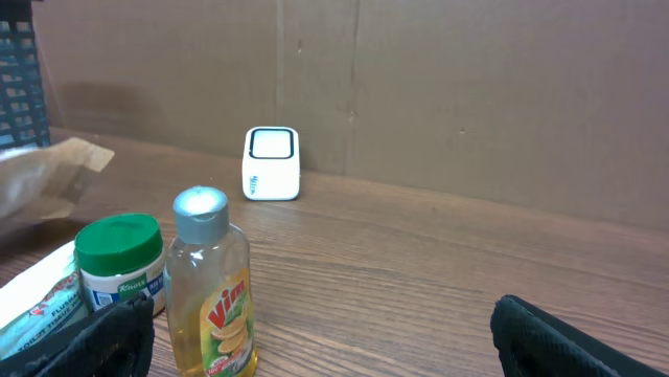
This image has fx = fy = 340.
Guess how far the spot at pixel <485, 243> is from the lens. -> 468 mm
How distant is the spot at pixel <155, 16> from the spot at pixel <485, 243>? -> 729 mm
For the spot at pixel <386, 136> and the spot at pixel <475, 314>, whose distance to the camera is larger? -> the spot at pixel <386, 136>
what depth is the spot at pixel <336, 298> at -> 358 mm
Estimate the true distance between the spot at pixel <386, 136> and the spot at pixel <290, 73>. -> 209 mm
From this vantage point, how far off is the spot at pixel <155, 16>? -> 668 mm
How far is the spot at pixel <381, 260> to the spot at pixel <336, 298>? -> 90 mm
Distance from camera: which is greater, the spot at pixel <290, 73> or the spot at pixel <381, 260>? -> the spot at pixel <290, 73>
